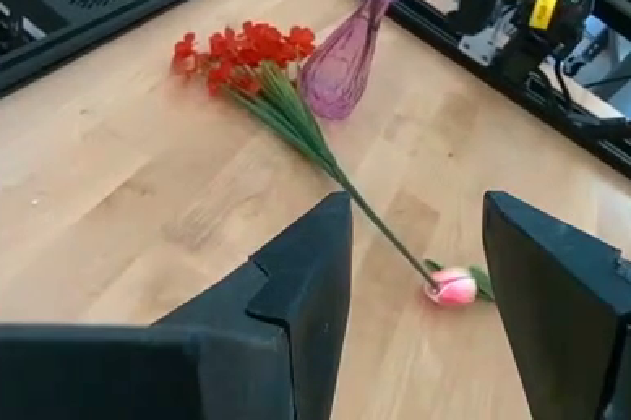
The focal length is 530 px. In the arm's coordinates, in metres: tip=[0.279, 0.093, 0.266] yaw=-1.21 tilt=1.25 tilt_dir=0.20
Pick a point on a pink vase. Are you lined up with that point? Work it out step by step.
Pink vase: pixel (338, 75)
Going straight down, the gripper lands: below the picture
Error right in the picture: about 0.057 m
Error up in the picture: about 0.377 m
Picture right, in the arm's axes = (cos(yaw), sin(yaw)) = (cos(-1.21), sin(-1.21)) = (0.353, -0.936)
Picture up, in the arm's axes = (-sin(yaw), cos(yaw)) = (0.936, 0.353)
Move = error right * picture right + error up * picture up = 0.057 * (0.353, -0.936) + 0.377 * (0.936, 0.353) = (0.373, 0.080) m
Goal = tip + move = (0.279, 0.093) + (0.373, 0.080) = (0.652, 0.173) m
Length of the move = sqrt(0.373^2 + 0.080^2) = 0.381 m
Lined up (within 0.02 m)? 0.381 >= 0.02, so no
